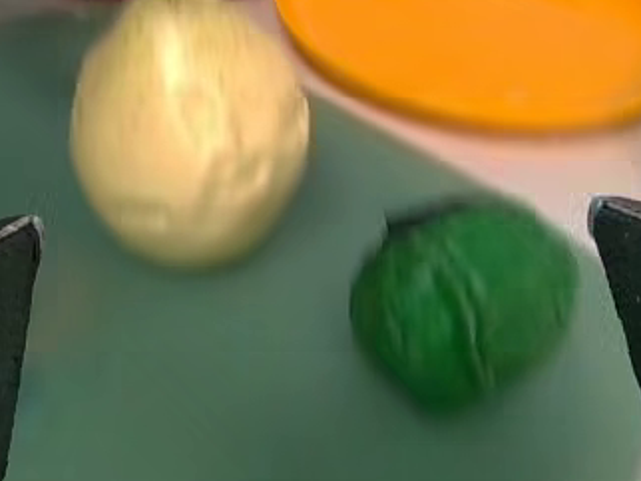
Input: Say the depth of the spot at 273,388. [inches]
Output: about 8.6 in
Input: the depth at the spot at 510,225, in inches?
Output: about 8.1 in
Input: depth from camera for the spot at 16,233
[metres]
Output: about 0.088 m
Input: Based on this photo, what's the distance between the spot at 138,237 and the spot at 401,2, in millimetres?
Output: about 232 mm
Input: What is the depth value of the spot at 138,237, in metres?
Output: about 0.226 m
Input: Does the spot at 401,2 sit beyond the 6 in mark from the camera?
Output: yes
